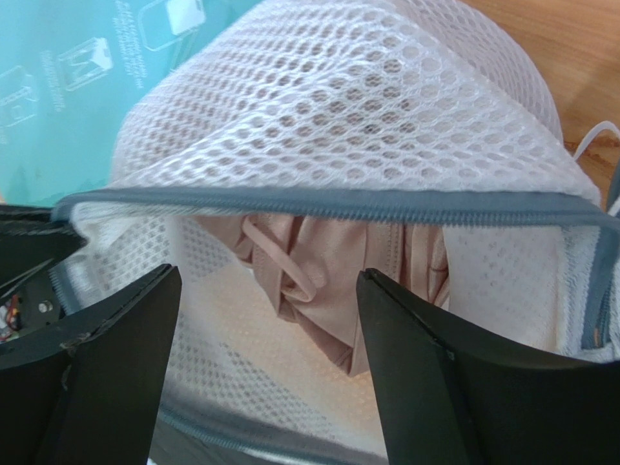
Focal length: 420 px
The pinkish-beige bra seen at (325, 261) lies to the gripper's right.
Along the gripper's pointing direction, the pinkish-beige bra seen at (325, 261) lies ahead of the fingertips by 3.5 cm.
